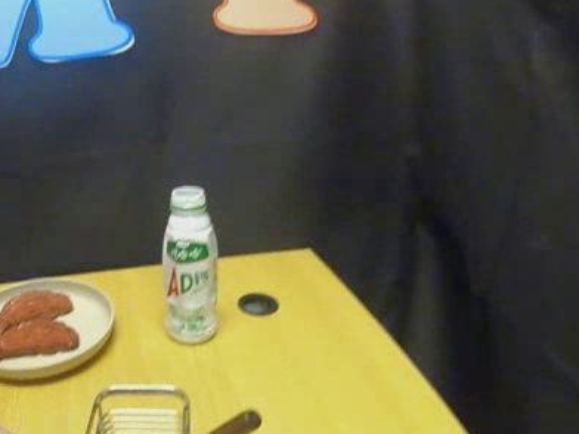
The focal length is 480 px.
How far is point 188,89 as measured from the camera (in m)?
0.698

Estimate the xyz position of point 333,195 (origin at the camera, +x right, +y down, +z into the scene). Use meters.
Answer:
(0.078, -0.044, 0.849)

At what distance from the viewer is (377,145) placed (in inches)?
33.57

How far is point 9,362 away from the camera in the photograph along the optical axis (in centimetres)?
45.8

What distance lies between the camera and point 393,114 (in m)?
0.847

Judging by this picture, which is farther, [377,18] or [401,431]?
[377,18]

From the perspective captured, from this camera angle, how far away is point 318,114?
2.595 ft

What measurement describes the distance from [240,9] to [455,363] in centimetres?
76.0

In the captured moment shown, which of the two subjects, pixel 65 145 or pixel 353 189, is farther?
pixel 353 189

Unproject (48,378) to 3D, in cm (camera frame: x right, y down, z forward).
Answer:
(-26.1, 20.3, 45.4)

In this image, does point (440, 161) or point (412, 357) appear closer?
point (440, 161)

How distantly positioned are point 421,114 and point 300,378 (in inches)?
22.96

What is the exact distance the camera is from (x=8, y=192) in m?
0.635

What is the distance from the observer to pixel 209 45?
69.0 centimetres

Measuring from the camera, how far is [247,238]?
2.663ft

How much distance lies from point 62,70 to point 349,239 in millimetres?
575

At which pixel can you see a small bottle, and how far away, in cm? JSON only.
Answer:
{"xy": [191, 267], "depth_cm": 50.7}

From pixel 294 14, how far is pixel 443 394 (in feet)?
2.600
